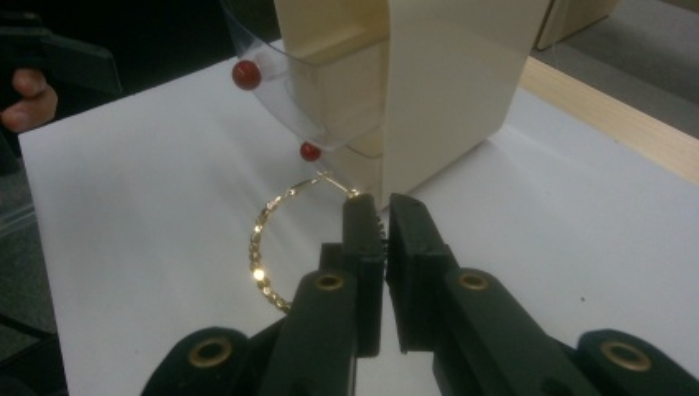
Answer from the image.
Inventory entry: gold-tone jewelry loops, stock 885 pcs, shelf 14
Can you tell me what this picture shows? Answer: A black two-jawed gripper reaches toward a gold-coloured loop on a white surface, beside a cream-coloured box with a clear plastic part and two red balls.
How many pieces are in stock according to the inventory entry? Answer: 885 pcs
Please report the distance between the lens and the spot at (305,99). Use cm. Answer: 19.2
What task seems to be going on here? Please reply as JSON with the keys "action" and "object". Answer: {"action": "gripping or handling", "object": "gold-coloured loop of jewelry"}
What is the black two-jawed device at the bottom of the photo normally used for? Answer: Gripping and picking up objects
